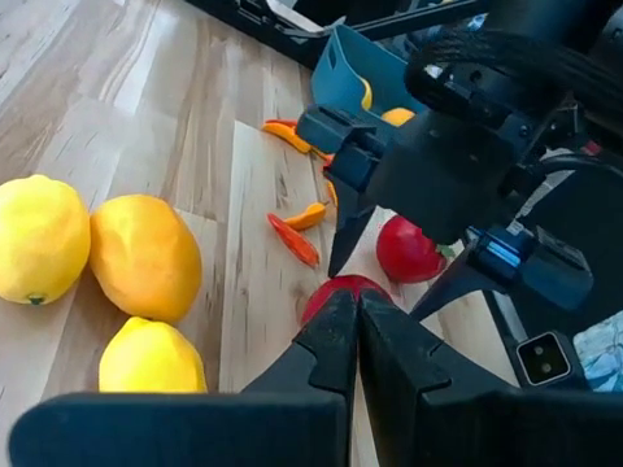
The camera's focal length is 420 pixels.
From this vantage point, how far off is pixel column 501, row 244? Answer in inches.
Approximately 8.9 in

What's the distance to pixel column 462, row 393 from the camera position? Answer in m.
Approximately 0.056 m

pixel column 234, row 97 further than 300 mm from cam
Yes

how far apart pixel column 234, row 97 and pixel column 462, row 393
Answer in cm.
Approximately 43.8 cm

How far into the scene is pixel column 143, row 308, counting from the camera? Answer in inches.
Approximately 8.7 in

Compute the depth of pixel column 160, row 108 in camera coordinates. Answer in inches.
Approximately 14.7 in

